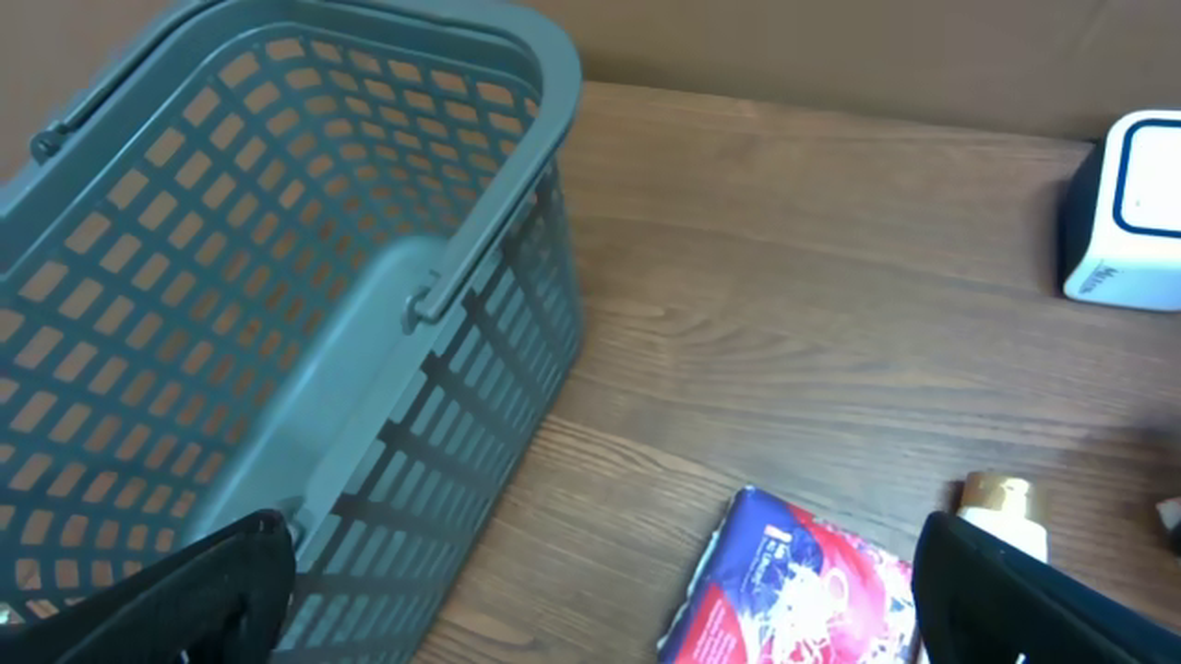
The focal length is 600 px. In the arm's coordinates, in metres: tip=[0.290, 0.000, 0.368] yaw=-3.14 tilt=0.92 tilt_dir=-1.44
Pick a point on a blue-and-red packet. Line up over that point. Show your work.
Blue-and-red packet: at (794, 591)
Spot straight below the gripper: (669, 607)
Gap right in the image ≈ 0.079 m
Gap up in the image ≈ 0.009 m
Image right, in the arm's axes = (cos(yaw), sin(yaw)) = (cos(-3.14), sin(-3.14)) = (-1.000, -0.002)
Image up, in the arm's axes = (-sin(yaw), cos(yaw)) = (0.002, -1.000)
Move = gap right * image right + gap up * image up = 0.079 * (-1.000, -0.002) + 0.009 * (0.002, -1.000) = (-0.079, -0.009) m
Target = tip + move = (0.290, 0.000) + (-0.079, -0.009) = (0.211, -0.009) m
Distance to move = sqrt((-0.079)^2 + (-0.009)^2) = 0.080 m
Lined up before moving (within 0.02 m)? 0.080 >= 0.02, so no
